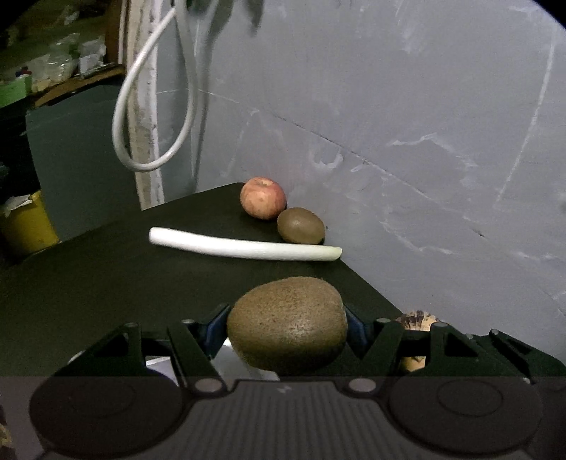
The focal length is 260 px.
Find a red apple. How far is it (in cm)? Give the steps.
Position in the image: (262, 197)
Edges: (247, 213), (277, 183)
Span in the image = √((277 - 247)² + (213 - 183)²) = 42 px
True span ≈ 6.1 cm
Distance = focal length × true span / span in the image = 260 × 6.1 / 42 = 37.8 cm
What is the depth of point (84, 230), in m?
0.847
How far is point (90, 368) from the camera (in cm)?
5.7
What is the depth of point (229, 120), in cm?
44.6
